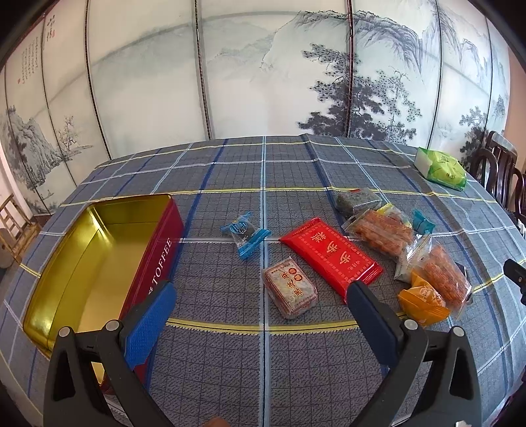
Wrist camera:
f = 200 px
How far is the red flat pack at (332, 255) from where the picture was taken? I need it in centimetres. 20.5 centimetres
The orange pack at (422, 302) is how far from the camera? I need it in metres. 0.127 metres
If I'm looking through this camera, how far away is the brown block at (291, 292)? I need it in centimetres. 16.3 centimetres
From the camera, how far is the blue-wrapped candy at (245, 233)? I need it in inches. 8.9 inches
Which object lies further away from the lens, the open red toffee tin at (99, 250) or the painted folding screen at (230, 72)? the painted folding screen
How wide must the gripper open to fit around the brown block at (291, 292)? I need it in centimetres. 3.8 centimetres
